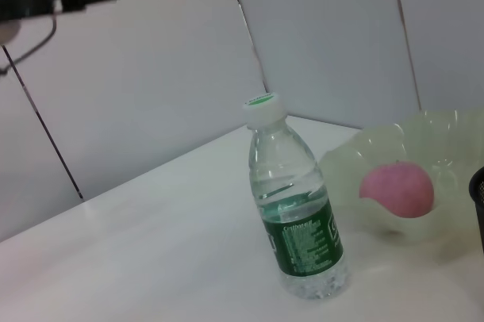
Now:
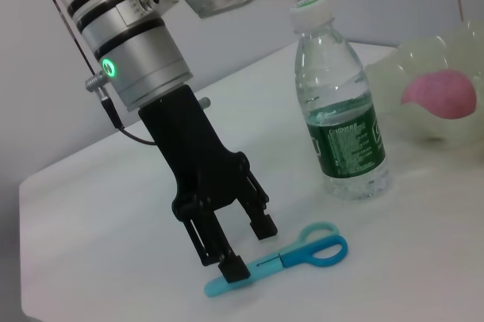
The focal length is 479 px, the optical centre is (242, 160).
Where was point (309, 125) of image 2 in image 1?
[264, 220]
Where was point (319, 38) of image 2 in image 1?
[272, 135]
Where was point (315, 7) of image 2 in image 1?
[267, 105]
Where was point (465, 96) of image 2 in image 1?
[422, 190]
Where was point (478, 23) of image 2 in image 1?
[435, 113]
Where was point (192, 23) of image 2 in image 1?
[159, 98]
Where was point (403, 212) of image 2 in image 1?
[362, 316]
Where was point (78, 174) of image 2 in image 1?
[29, 255]
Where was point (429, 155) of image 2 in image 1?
[389, 250]
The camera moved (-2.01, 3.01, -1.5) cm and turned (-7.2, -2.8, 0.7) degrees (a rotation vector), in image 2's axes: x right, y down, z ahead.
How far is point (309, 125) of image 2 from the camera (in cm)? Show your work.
Match in image 1: (264, 220)
Lens distortion: small
Without the rotation = (264, 220) rotated by (7.2, 2.8, -0.7) degrees = (288, 159)
Parallax in y = 159 − 125 = 34 px
Pixels from centre = 159 − 160 = -1 px
Depth = (focal length × move down − pixels from centre × move ahead) ÷ parallax = (479 × 3.01 − (-1) × (-1.5)) ÷ 34 = (1441.79 − 1.5) ÷ 34 = 1440.29 ÷ 34 = 42.4 cm
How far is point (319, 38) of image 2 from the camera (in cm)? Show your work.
Match in image 1: (272, 135)
Lens distortion: small
Without the rotation = (272, 135) rotated by (7.2, 2.8, -0.7) degrees = (296, 73)
Parallax in y = 73 − 38 = 35 px
Pixels from centre = 73 − 160 = -87 px
Depth = (focal length × move down − pixels from centre × move ahead) ÷ parallax = (479 × 3.01 − (-87) × (-1.5)) ÷ 35 = (1441.79 − 130.5) ÷ 35 = 1311.29 ÷ 35 = 37.5 cm
